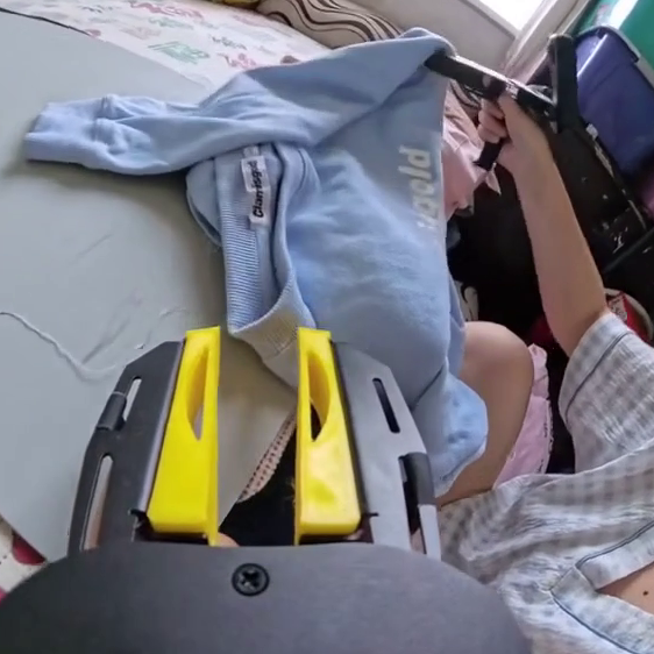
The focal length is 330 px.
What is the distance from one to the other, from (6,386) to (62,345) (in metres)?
0.042

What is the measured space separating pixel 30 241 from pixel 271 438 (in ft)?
0.706

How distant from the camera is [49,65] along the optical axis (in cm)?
24.7

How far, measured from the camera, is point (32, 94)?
0.210 m

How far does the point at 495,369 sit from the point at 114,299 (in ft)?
1.489

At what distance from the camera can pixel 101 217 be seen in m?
0.199

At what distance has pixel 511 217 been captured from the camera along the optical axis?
103.5cm

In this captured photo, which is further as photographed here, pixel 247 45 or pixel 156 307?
pixel 247 45

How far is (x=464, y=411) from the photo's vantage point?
239mm

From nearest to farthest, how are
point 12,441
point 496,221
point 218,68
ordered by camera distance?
point 12,441 < point 218,68 < point 496,221

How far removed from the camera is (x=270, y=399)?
8.09 inches

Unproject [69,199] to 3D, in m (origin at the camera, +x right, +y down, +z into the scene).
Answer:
(-0.196, -0.102, 0.189)

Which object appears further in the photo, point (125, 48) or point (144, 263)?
point (125, 48)

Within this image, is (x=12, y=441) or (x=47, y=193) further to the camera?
(x=47, y=193)

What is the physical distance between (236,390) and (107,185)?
20.2cm

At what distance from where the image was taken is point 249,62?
1.835 ft

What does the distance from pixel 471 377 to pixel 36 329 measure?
0.468 metres

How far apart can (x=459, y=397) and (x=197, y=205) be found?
0.252 m

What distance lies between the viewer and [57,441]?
0.407ft

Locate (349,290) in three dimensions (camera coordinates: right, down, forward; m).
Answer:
(0.015, -0.024, 0.217)

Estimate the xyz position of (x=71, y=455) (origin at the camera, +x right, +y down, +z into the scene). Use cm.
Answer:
(-12.8, 6.8, 12.6)

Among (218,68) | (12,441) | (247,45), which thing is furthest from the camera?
(247,45)

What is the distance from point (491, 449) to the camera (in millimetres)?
440
